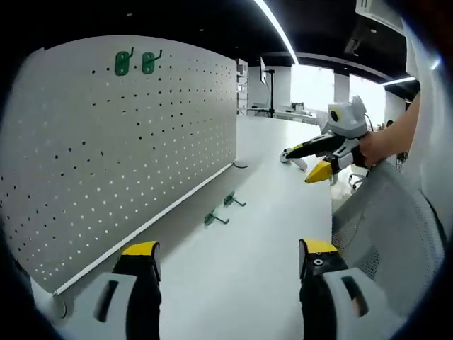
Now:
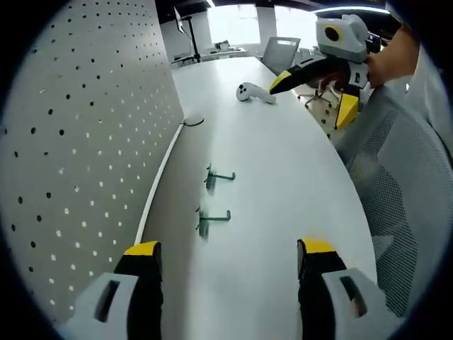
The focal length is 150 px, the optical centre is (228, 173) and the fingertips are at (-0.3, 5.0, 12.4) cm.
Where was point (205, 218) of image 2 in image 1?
[213, 216]
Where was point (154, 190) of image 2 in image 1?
[186, 196]
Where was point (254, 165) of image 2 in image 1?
[262, 204]
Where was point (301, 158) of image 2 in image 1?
[297, 211]
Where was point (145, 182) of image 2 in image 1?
[179, 191]
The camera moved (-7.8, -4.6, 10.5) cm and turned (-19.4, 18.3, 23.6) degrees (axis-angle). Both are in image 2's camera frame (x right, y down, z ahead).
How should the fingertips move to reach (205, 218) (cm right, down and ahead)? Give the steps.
Same point in image 1: (213, 216)
Lens distortion: small
With the camera's turn undone = (213, 216) rotated by (19.4, -18.3, -23.6) degrees = (173, 179)
Disparity in y = 179 − 218 = -39 px
Pixels from centre = 179 − 173 = 6 px
Depth = (focal length × move down − pixels from centre × move ahead) ÷ disparity = (150 × (-4.6) − 6 × 10.5) ÷ (-39) = (-690 − 63) ÷ (-39) = -753 ÷ (-39) = 19.3 cm
Right of the camera ≈ -3.1 cm
Down from the camera ≈ 6.1 cm
Offset = (right, down, depth) − fingertips = (-3.1, 6.1, 19.3) − (-0.3, 5.0, 12.4) = (-2.8, 1.1, 6.9) cm
If I closed now, would that point be between the fingertips? no
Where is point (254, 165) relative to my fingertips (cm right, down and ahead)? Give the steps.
Same point in image 1: (262, 204)
Lens distortion: small
With the camera's turn undone = (262, 204) rotated by (19.4, -18.3, -23.6) degrees = (213, 147)
Disparity in x = 213 − 254 = -41 px
Pixels from centre = 213 − 228 = -15 px
Depth = (focal length × move right − pixels from centre × move ahead) ÷ disparity = (150 × (-7.8) − (-15) × 10.5) ÷ (-41) = (-1170 − (-157.5)) ÷ (-41) = -1012.5 ÷ (-41) = 24.7 cm
Right of the camera = (x − centre x) × depth ÷ focal length = (254 − 228) × 24.7 ÷ 150 = 4.3 cm
Down from the camera = (y − centre y) × depth ÷ focal length = (165 − 173) × 24.7 ÷ 150 = -1.3 cm
Offset = (right, down, depth) − fingertips = (4.3, -1.3, 24.7) − (-0.3, 5.0, 12.4) = (4.6, -6.3, 12.3) cm
If I closed now, would that point be between the fingertips? no
